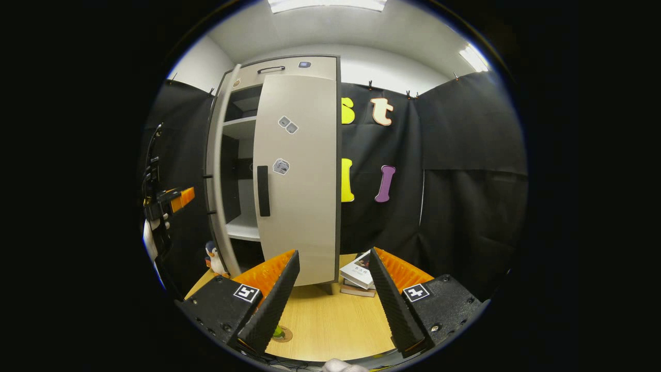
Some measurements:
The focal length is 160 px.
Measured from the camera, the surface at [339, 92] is 40.1 centimeters away.
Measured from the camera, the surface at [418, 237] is 114.2 centimeters away.
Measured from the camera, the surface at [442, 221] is 90.7 centimeters away.
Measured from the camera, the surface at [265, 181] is 41.7 centimeters away.
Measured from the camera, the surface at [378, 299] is 50.8 centimeters away.
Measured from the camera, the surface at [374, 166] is 104.5 centimeters away.
